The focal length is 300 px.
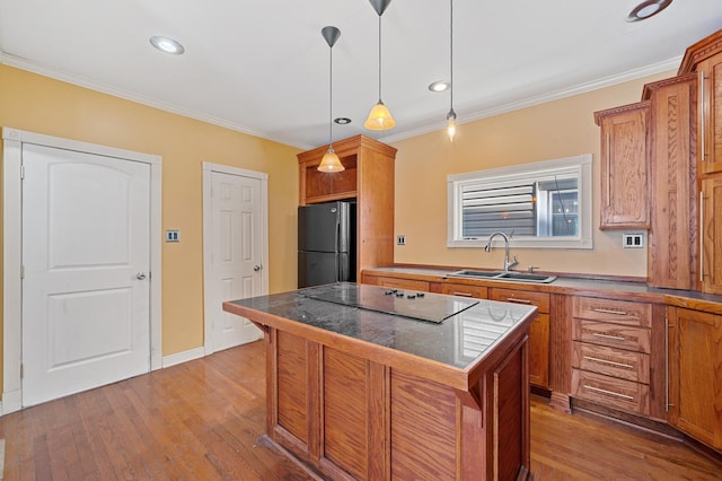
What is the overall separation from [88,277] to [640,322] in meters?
4.26

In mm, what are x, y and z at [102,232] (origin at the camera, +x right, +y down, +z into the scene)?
(-2305, -75, 2705)

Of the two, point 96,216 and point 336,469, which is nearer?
point 336,469

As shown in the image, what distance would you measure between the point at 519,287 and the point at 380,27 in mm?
2172

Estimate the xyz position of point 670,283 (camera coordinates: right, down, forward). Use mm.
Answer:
(2137, 300, 2098)

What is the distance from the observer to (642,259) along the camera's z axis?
95.9 inches

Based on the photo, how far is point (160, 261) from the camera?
3041 mm

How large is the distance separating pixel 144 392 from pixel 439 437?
2.60 metres

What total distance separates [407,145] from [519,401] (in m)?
3.18

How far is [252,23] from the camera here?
1933mm

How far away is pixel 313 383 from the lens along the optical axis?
1.58 metres

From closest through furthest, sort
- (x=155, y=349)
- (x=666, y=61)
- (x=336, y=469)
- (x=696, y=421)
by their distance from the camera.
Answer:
(x=336, y=469), (x=696, y=421), (x=666, y=61), (x=155, y=349)

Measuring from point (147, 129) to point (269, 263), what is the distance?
6.39 feet

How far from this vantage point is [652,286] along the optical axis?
2.19 metres

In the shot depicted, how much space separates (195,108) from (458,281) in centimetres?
321

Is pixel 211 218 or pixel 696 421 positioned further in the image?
pixel 211 218

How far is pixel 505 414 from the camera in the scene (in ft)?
4.21

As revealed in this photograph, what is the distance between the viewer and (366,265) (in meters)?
3.63

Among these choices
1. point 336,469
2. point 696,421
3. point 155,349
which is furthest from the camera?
point 155,349

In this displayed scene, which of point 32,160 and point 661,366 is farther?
point 32,160

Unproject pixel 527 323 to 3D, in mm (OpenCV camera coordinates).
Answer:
(769, 383, 1404)

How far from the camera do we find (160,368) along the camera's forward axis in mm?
3016

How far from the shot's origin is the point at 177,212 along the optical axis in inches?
125
